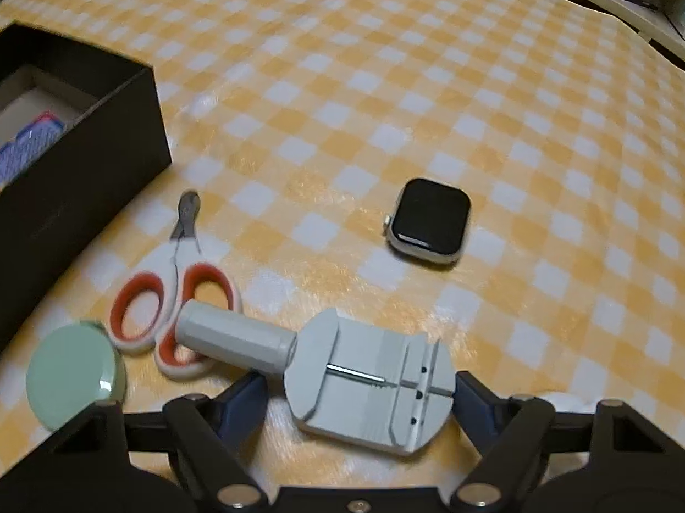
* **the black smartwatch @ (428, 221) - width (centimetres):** 4
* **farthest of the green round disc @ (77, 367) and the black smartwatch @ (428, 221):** black smartwatch
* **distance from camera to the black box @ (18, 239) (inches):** 5
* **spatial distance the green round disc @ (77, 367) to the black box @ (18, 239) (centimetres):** 6
